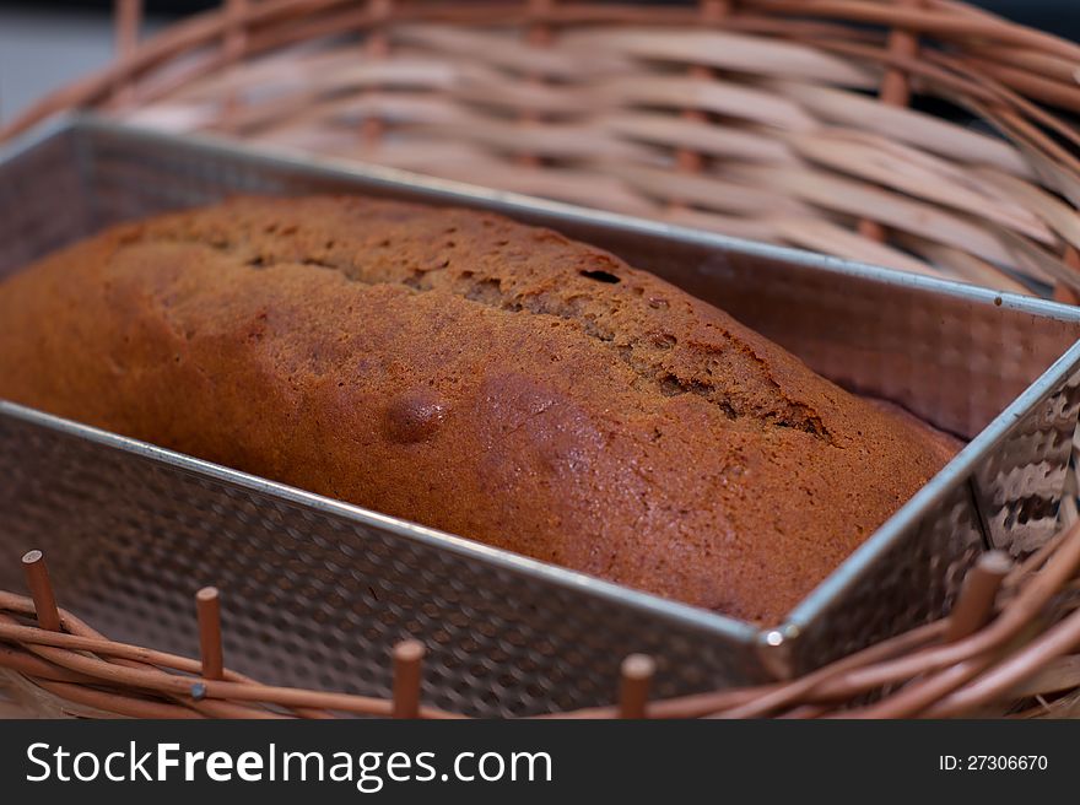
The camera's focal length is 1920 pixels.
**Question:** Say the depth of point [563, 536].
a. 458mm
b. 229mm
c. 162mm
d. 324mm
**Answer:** a

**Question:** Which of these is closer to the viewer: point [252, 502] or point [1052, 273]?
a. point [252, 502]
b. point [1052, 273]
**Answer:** a

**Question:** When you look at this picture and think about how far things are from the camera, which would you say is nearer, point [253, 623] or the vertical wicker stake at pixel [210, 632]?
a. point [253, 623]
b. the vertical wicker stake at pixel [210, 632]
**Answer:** b

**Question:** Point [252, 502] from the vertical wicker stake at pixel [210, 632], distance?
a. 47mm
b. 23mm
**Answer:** a

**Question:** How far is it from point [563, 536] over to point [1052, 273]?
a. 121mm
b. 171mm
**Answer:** b

